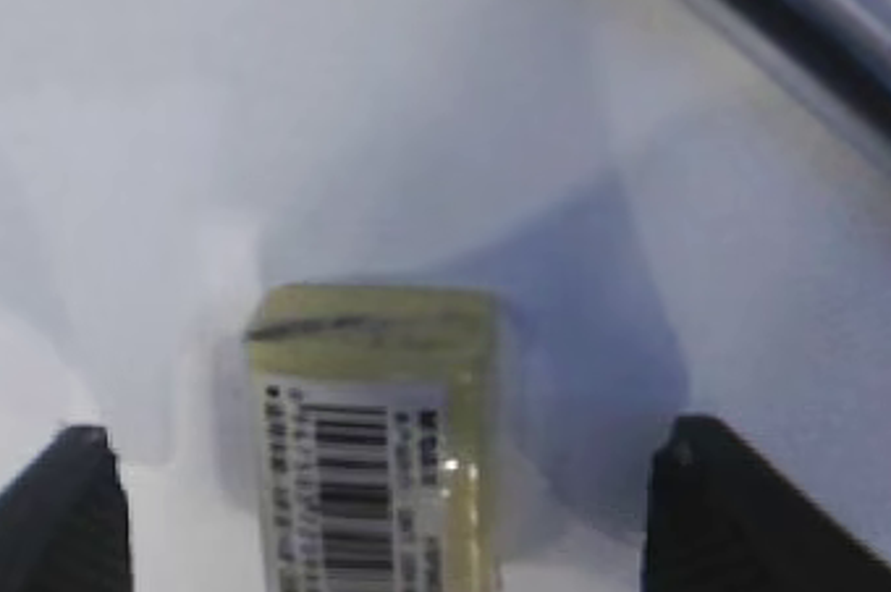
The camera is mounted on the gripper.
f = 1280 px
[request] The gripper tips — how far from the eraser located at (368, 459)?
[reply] I estimate 0.002m.
